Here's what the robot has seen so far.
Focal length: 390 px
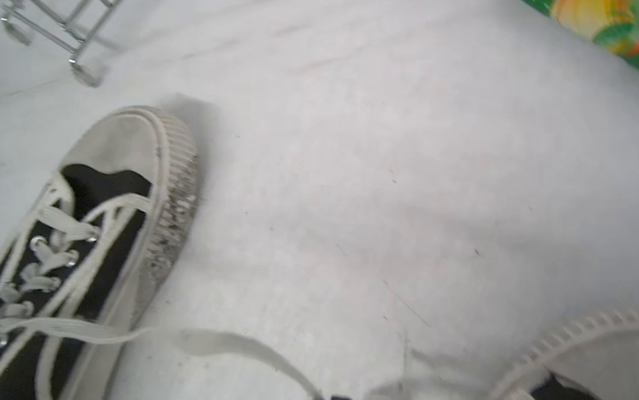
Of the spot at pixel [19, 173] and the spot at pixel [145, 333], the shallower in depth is the spot at pixel [145, 333].
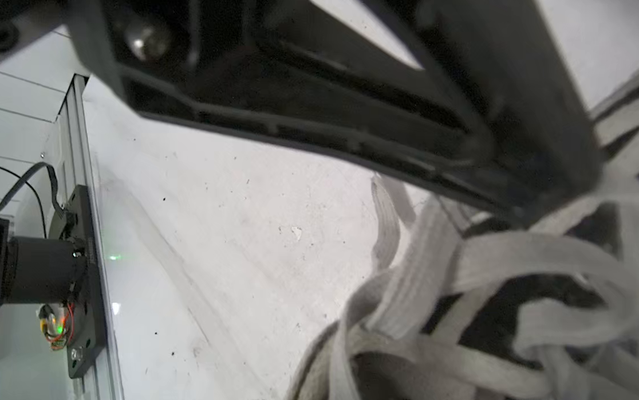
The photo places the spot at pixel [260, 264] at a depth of twenty-four centimetres.
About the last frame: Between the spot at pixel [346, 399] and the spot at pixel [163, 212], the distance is twenty-nine centimetres.
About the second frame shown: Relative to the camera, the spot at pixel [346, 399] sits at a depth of eight centimetres.
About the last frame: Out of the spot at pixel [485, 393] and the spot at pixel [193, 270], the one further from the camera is the spot at pixel [193, 270].
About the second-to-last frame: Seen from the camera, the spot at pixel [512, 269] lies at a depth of eighteen centimetres.
